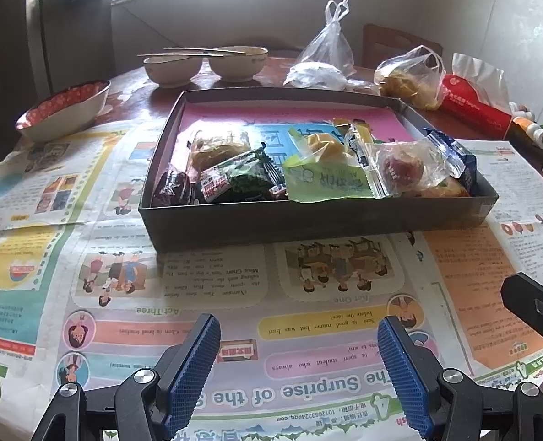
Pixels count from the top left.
What distance separates pixel (x=257, y=81) from the camera?
Roughly 20.0in

So how much further back is pixel (x=515, y=162) than pixel (x=92, y=350), then?
Roughly 8.5in

If you measured straight from the shallow dark cardboard box seen at (x=320, y=221) to pixel (x=303, y=236) with a ruler, what would you get?
Roughly 0.8in

Can you tell how far the shallow dark cardboard box seen at (x=320, y=221) is from the camera?
Roughly 7.7in

Could you estimate how far pixel (x=461, y=242) is from the camera?
Roughly 8.6in

